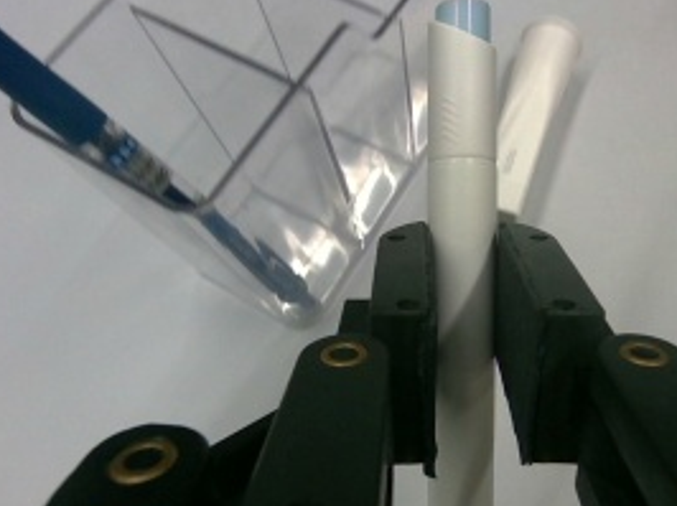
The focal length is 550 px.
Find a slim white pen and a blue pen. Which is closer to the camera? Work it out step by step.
Slim white pen: at (459, 49), depth ≈ 8.7 cm
Blue pen: at (100, 141), depth ≈ 13.7 cm
Comparison: 8.7 < 13.7
Answer: slim white pen
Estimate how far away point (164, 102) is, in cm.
17.4
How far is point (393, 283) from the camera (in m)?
0.086
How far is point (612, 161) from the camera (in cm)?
23.3
